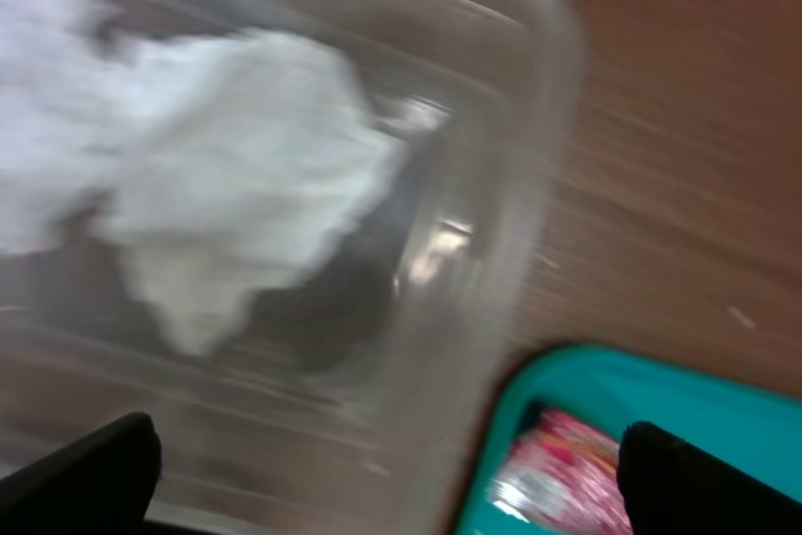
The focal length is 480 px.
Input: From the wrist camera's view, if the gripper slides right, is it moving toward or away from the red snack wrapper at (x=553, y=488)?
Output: toward
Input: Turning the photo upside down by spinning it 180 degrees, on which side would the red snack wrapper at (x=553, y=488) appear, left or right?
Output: left
